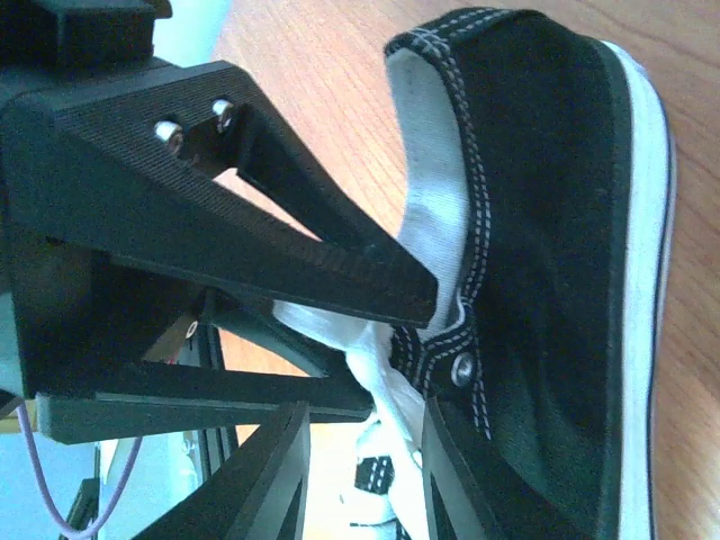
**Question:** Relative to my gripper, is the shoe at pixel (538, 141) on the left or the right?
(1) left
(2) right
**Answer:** (2)

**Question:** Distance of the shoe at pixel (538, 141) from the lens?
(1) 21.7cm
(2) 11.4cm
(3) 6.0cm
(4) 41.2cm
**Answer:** (2)

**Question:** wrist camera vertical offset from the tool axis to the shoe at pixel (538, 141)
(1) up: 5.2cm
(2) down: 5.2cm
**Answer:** (1)

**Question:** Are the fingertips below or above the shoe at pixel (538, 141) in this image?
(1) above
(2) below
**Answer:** (2)

